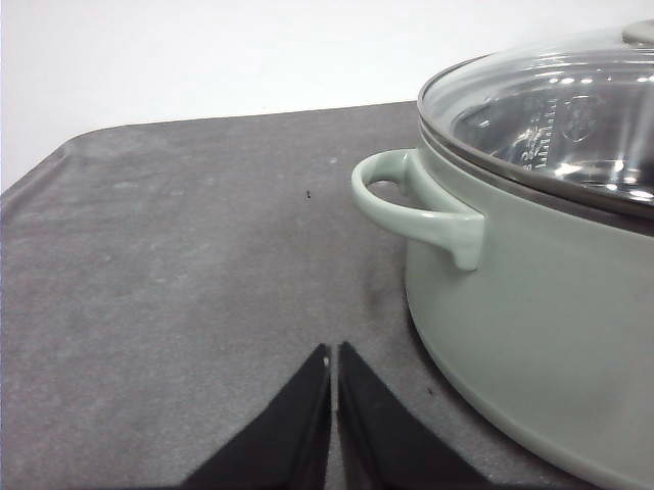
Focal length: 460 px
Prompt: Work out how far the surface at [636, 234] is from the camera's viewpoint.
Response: 5.2 in

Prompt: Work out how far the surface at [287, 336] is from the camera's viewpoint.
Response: 12.1 in

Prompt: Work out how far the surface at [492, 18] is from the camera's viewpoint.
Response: 26.6 in

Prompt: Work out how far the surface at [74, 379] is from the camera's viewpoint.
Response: 11.4 in

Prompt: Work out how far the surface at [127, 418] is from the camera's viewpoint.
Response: 10.3 in

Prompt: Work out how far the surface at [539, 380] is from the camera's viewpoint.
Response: 7.0 in

